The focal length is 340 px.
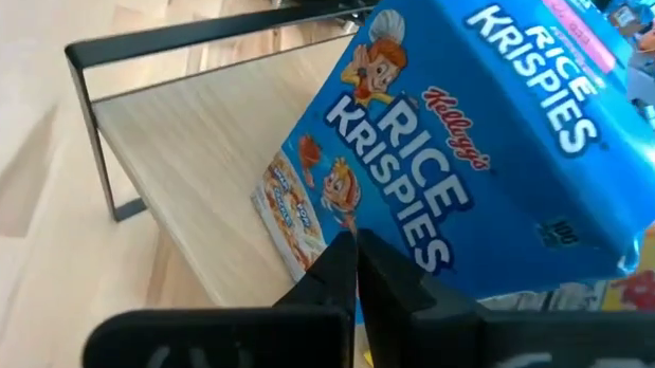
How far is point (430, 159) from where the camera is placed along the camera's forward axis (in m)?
0.089

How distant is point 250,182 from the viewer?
167mm

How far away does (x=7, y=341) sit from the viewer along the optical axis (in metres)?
0.214

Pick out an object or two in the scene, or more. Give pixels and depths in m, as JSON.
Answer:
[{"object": "shelf", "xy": [206, 162], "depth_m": 0.161}, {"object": "cereal", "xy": [481, 150], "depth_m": 0.078}]

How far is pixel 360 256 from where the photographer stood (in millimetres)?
87

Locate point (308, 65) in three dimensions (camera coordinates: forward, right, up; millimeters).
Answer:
(216, -12, 75)

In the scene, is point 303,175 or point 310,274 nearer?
point 310,274

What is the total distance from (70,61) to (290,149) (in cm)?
8.6

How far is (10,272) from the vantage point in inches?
8.97

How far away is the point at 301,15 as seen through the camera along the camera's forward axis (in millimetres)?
180

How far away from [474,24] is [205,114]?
0.133 m

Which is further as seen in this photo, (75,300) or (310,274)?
(75,300)

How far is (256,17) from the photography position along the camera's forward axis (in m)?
0.166

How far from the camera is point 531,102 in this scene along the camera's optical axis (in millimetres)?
73

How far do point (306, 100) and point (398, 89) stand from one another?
0.119 metres

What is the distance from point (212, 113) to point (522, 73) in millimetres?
141

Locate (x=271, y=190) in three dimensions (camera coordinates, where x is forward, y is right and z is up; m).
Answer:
(0.150, -0.024, -0.003)

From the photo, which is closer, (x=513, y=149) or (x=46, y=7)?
(x=513, y=149)
